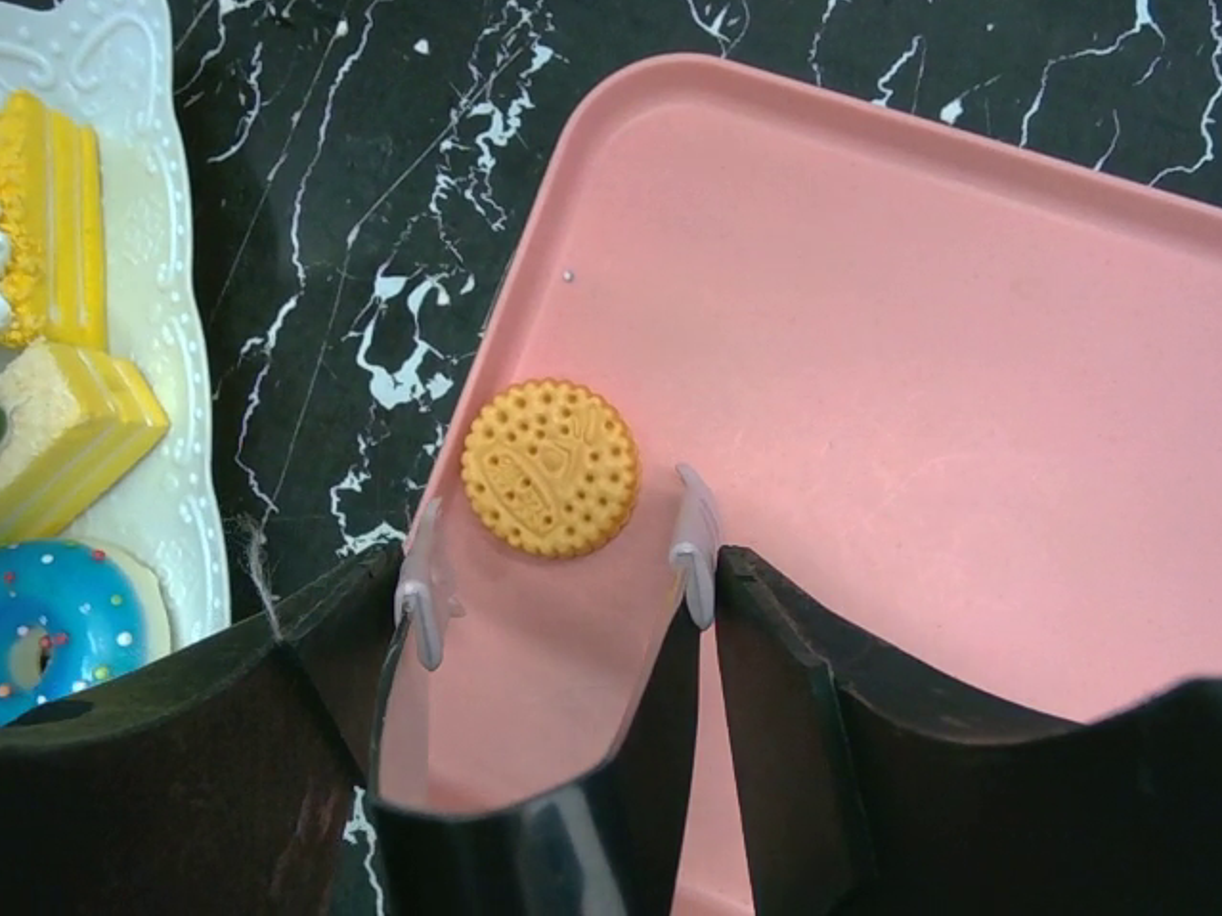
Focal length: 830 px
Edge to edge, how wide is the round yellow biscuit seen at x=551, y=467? About 4.8 centimeters.
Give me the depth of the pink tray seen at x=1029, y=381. Roughly 21.8 centimeters from the viewpoint.
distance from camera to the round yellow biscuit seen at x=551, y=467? About 22.2 centimeters from the camera.
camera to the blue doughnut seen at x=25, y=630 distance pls Looks like 21.9 centimeters.
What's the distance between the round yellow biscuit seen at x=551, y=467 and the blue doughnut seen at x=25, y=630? 14.7 centimeters or so.
